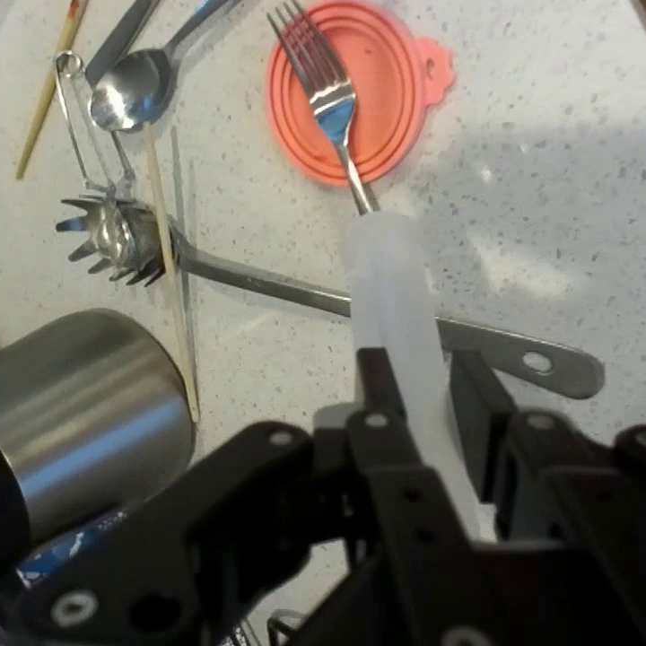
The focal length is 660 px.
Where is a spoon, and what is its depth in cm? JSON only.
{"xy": [133, 92], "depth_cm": 39.2}
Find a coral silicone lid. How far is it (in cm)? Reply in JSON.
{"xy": [399, 70], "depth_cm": 31.9}
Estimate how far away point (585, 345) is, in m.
0.323
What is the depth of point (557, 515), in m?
0.098
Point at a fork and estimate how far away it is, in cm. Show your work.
Location: (312, 56)
Endpoints: (313, 114), (355, 94)
Span in the image = sqrt((355 - 313)^2 + (114 - 94)^2) = 47 px
Real span ≈ 2.4 cm
Distance = focal length * real span / span in the image = 660 * 2.4 / 47 = 33.7 cm
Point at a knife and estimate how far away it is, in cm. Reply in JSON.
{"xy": [125, 32], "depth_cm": 40.9}
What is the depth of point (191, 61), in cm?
39.3
